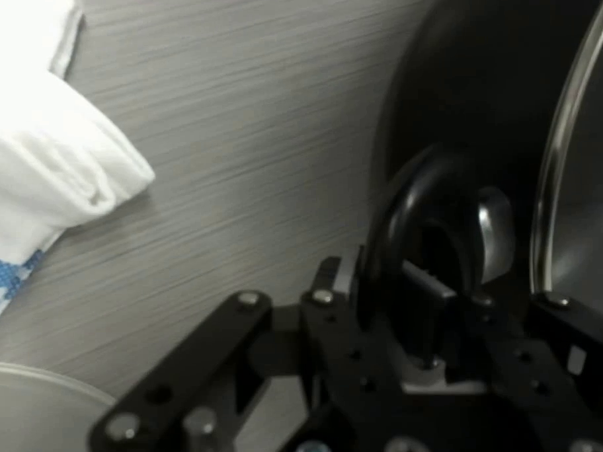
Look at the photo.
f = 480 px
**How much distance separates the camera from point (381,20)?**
24.3 cm, roughly.

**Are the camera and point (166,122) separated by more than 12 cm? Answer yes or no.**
Yes.

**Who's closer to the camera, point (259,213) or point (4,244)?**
Point (4,244).

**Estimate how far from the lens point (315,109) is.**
Looks like 24.0 cm.

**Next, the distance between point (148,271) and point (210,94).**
8.6 cm or so.

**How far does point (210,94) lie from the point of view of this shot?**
It's 21.6 cm away.

